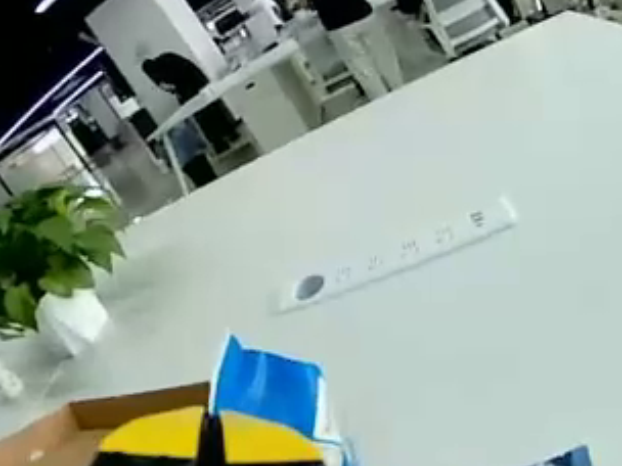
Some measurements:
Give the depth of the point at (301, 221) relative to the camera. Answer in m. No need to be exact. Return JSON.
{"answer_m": 0.7}
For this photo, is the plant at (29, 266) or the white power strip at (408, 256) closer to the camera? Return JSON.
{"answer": "white power strip"}
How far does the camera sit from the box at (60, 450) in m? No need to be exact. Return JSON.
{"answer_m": 0.4}
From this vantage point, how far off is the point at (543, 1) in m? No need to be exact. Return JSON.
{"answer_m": 2.7}
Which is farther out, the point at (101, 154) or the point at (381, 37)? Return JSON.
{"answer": "point at (101, 154)"}
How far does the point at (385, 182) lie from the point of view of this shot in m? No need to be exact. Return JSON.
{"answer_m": 0.6}
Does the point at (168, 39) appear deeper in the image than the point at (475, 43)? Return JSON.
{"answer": true}
